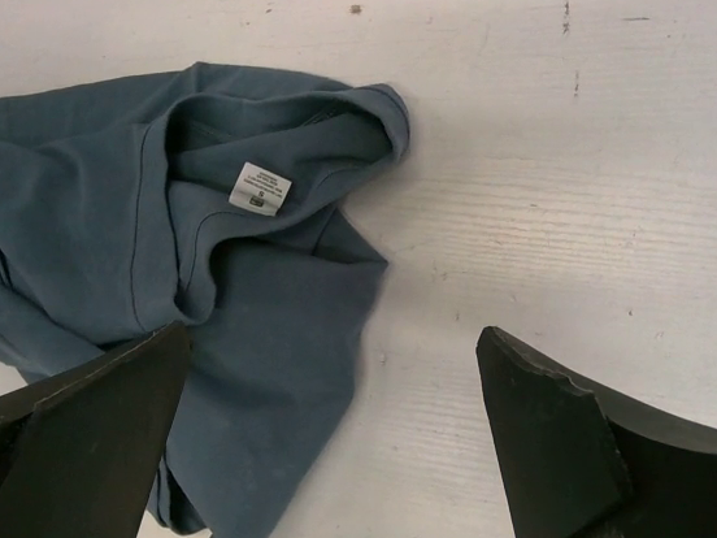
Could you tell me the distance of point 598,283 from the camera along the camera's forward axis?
24.7 centimetres

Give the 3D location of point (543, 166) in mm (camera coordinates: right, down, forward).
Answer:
(92, -51, 256)

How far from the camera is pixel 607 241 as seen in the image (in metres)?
0.25

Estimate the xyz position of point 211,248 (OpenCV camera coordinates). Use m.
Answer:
(-0.073, -0.010, 0.253)

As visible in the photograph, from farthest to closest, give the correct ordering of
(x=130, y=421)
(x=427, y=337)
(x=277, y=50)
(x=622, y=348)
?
1. (x=277, y=50)
2. (x=427, y=337)
3. (x=622, y=348)
4. (x=130, y=421)

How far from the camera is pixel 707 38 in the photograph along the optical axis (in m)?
0.23

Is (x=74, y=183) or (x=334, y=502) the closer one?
(x=334, y=502)

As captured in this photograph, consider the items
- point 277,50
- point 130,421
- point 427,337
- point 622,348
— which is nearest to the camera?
point 130,421

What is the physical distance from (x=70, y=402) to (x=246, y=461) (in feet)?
0.59

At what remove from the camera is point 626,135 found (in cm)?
24.4

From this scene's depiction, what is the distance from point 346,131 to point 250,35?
10.5cm

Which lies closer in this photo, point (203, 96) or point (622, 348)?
point (622, 348)

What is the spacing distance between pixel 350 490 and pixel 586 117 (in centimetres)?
23.4

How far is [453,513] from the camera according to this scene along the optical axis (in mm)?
267

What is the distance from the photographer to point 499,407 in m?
0.13

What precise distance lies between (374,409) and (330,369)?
34 millimetres

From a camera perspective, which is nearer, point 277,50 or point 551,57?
point 551,57

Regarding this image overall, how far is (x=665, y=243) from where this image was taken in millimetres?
238

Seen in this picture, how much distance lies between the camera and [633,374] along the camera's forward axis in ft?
0.79

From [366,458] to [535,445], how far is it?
193mm

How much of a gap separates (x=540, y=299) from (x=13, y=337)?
0.914 feet

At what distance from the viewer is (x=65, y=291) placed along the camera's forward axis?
28.1cm

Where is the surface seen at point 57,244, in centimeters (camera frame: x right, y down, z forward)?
(-17.8, -1.4, 29.7)
